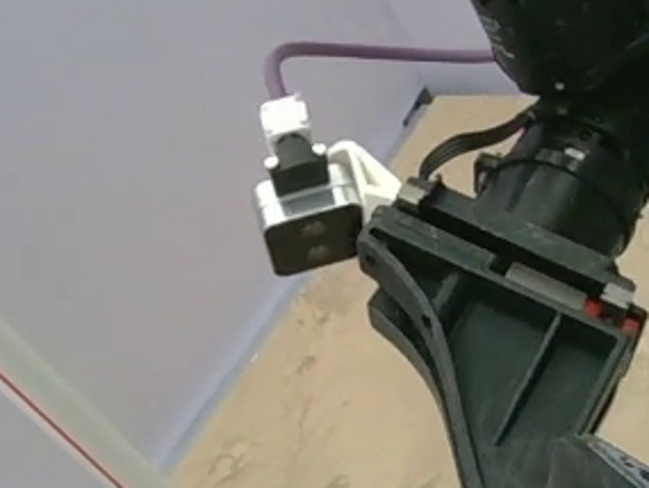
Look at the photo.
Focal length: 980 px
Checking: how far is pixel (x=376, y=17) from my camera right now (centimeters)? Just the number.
114.5

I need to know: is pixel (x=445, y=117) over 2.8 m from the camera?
No

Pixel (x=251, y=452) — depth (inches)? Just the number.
35.6

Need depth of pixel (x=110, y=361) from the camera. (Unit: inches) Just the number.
35.8

